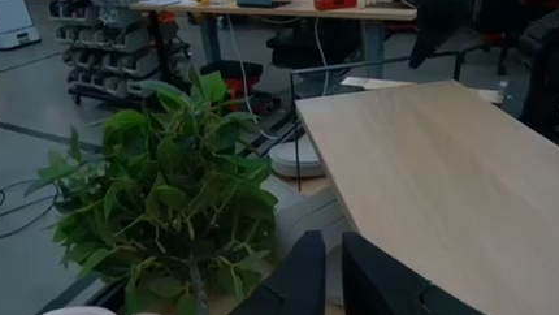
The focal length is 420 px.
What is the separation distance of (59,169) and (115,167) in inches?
2.11

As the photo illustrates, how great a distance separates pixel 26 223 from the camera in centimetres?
211.2

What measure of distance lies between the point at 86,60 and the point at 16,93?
1.06 meters

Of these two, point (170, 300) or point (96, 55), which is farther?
point (96, 55)

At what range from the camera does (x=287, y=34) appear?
113.69 inches

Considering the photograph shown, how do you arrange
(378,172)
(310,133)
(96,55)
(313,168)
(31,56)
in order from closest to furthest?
(378,172) < (310,133) < (313,168) < (96,55) < (31,56)

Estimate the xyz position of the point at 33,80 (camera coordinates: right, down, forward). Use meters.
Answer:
(-2.398, -0.748, 4.219)

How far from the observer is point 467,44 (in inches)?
143.07

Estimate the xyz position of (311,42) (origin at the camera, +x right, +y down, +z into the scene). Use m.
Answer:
(0.200, -0.710, 2.654)

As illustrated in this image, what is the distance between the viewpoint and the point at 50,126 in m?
3.19

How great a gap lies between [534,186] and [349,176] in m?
0.14

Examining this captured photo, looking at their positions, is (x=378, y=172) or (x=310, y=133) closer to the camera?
(x=378, y=172)

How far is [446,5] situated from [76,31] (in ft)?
11.06

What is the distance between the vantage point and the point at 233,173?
0.37 metres

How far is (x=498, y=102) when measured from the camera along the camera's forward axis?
2.419 ft

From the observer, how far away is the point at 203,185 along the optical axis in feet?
1.14

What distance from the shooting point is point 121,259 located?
33.8 centimetres

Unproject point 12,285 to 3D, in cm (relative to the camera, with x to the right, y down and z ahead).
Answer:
(-109.4, 52.6, 172.2)

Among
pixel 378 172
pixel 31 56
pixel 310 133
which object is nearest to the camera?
pixel 378 172

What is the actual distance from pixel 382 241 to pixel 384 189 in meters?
0.06

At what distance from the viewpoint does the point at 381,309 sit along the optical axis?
7.1 cm

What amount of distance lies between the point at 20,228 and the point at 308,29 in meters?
1.99
